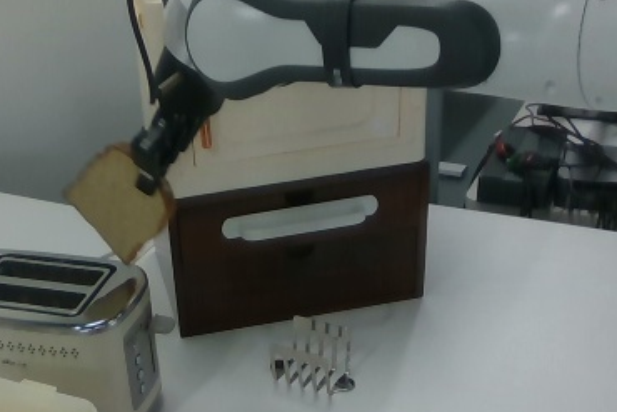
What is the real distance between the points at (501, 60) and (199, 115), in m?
0.356
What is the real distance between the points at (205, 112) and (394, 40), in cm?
30.1
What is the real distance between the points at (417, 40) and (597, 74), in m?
0.120
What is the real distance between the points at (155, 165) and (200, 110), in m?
0.077
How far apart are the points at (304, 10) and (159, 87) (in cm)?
26.3
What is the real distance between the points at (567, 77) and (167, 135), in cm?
42.2
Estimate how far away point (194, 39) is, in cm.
79.9
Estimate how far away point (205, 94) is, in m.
0.964
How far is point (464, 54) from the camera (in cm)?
69.1
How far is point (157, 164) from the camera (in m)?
1.021
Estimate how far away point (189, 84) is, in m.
0.956
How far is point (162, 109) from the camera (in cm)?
98.6
